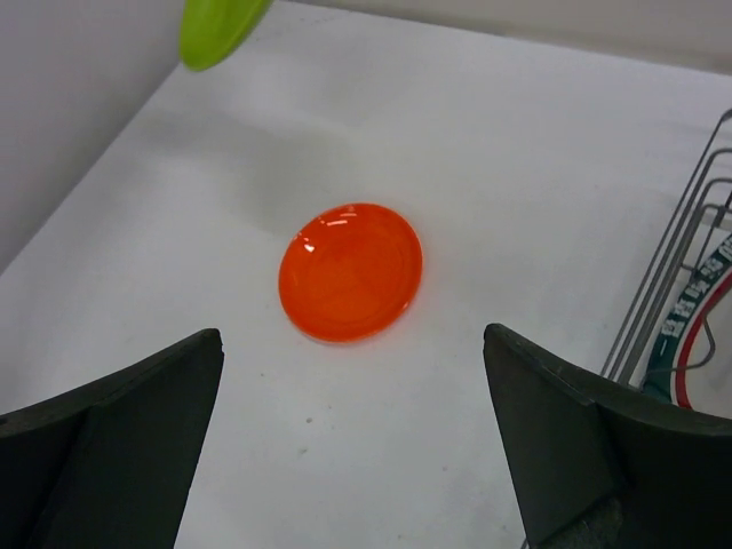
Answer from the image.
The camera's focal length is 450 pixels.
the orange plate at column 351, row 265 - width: 5.9 inches.
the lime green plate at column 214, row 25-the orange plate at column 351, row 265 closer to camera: The lime green plate.
